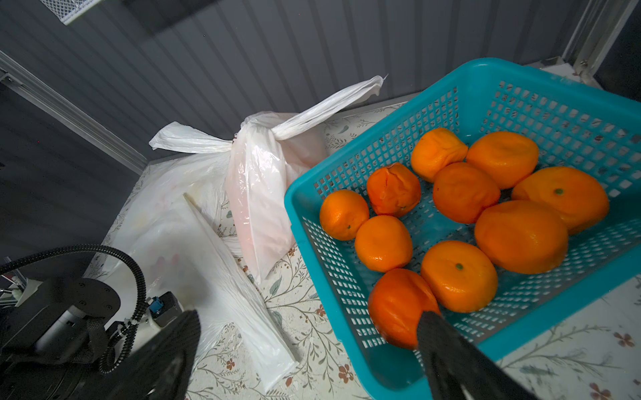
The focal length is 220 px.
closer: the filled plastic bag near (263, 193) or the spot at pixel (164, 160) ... the filled plastic bag near (263, 193)
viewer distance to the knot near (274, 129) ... 12.8 inches
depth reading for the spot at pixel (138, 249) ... 22.1 inches
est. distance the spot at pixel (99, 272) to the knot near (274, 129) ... 24.5 inches
